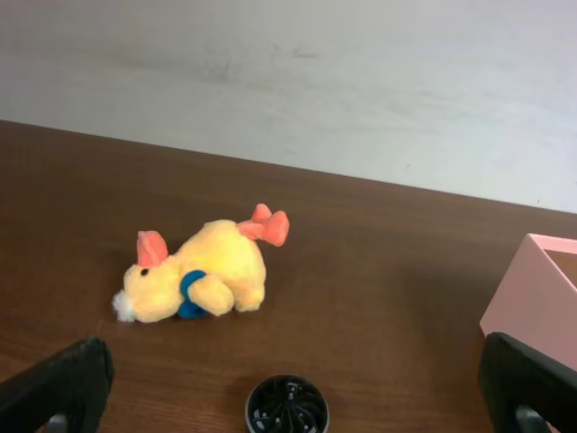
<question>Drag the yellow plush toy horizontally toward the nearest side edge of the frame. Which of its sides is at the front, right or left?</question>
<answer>left</answer>
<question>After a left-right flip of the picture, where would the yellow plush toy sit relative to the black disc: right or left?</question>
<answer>right</answer>
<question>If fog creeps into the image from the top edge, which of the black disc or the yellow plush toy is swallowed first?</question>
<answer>the yellow plush toy</answer>
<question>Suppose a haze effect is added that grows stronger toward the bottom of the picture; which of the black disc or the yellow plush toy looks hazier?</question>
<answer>the black disc</answer>
